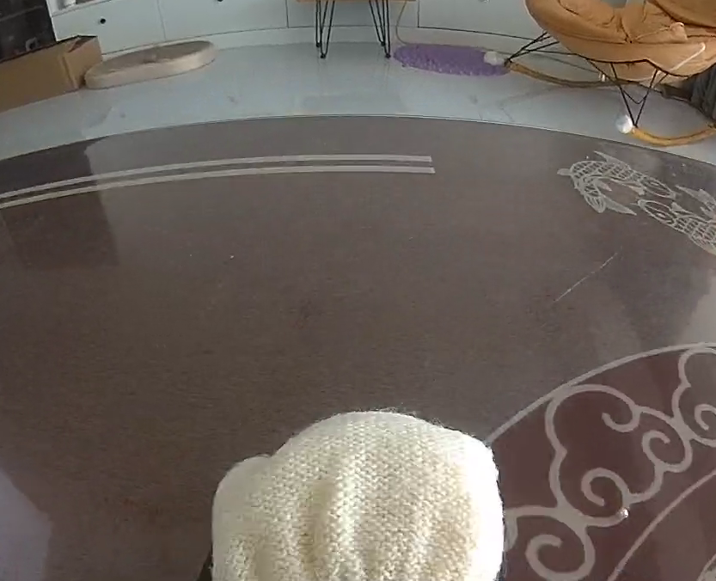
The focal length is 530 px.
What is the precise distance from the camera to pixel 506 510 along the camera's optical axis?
5.21 inches

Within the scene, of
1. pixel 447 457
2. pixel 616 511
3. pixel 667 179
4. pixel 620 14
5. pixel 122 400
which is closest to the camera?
pixel 447 457

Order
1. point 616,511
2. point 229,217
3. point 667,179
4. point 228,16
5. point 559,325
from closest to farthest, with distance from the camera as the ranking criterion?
point 616,511, point 559,325, point 229,217, point 667,179, point 228,16

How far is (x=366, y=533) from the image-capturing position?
0.086 metres

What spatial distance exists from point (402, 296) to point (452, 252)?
0.037 m

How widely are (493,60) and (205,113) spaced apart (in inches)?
40.34

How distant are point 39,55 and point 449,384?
8.550 ft

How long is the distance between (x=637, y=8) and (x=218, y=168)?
200.1 cm

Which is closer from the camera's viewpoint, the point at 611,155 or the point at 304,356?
the point at 304,356

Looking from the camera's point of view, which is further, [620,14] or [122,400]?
[620,14]

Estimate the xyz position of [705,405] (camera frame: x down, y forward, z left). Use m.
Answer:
(0.034, 0.162, -0.128)

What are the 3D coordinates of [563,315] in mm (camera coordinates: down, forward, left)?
(7, 193, -79)

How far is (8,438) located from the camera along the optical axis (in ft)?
0.488

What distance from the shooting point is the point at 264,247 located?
0.223 metres

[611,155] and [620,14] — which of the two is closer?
[611,155]

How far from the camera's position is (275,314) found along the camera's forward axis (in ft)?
0.629

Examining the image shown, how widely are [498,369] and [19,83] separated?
8.849 feet

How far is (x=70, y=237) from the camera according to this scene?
0.785 feet

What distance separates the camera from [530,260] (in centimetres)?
21.8

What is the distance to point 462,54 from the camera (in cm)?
216.7

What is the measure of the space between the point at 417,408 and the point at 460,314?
47 millimetres

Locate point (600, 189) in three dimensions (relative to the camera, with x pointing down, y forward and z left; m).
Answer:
(-0.063, 0.275, -0.134)

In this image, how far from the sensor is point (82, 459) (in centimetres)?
14.4
